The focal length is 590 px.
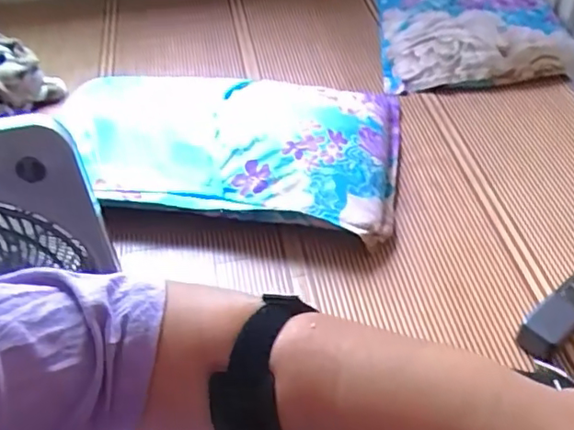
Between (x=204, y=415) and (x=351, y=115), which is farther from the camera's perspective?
(x=351, y=115)

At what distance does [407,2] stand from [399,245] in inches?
28.26

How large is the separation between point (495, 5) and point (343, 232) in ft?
2.654

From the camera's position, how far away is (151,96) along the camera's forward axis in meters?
1.189

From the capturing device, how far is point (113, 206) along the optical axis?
97.6 centimetres

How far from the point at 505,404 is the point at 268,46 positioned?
121.1 cm

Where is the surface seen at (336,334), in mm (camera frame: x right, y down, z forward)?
(23, 56, 272)

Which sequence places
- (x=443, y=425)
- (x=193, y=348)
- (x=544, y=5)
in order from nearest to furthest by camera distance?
1. (x=443, y=425)
2. (x=193, y=348)
3. (x=544, y=5)

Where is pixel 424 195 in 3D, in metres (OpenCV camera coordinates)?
(0.251, -0.036, 1.075)

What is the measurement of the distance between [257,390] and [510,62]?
114.5cm

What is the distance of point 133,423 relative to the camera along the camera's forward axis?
299 mm

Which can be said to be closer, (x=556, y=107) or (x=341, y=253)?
(x=341, y=253)

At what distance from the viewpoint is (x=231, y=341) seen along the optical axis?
28.2 centimetres

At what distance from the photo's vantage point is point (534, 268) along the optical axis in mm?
1082

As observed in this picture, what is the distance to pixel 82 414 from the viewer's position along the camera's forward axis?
0.897 feet

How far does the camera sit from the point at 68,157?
2.067ft

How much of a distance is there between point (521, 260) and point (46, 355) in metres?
0.934

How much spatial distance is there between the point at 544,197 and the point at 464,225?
0.217 m

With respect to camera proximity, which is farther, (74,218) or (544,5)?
(544,5)

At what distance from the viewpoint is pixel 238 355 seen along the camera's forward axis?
0.912ft

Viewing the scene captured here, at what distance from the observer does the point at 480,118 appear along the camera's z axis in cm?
120.4

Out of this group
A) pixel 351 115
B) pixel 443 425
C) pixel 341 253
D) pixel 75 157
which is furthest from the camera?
pixel 351 115

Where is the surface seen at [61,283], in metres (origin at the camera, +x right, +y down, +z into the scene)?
(-0.112, 0.034, 0.291)
